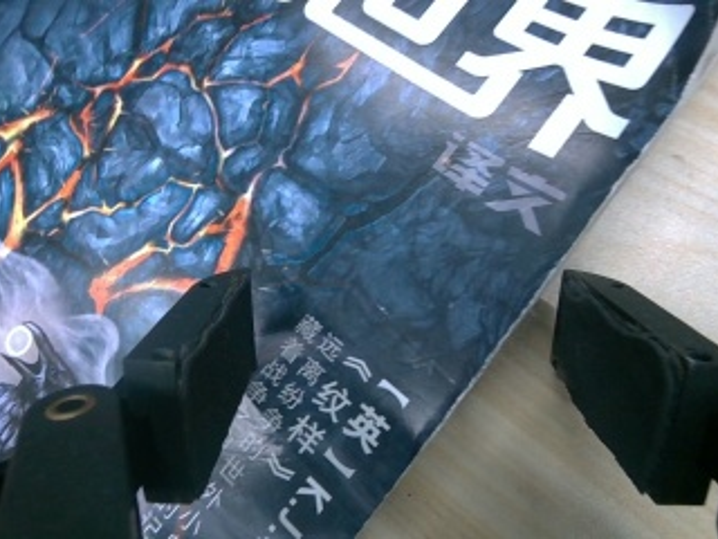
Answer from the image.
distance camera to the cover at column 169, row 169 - 0.129 m
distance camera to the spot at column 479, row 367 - 0.104 m
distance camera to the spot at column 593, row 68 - 0.114 m
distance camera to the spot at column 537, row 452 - 0.108 m
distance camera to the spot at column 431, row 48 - 0.125 m
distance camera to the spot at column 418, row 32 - 0.127 m
